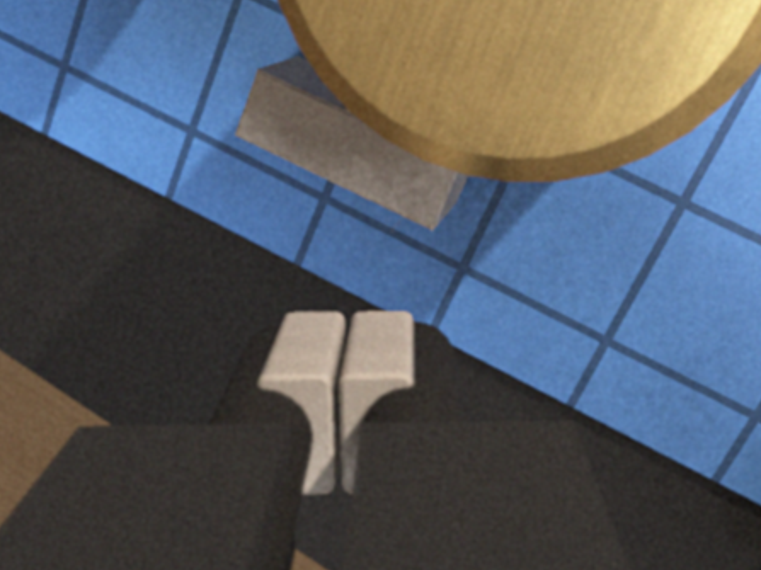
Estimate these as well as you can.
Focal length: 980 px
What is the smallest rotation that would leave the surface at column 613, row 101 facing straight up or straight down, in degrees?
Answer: 0
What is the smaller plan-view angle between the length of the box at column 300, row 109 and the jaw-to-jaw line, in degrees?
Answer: 23
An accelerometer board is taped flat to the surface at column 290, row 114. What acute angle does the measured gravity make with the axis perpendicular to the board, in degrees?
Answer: 0
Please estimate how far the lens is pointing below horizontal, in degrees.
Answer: 64
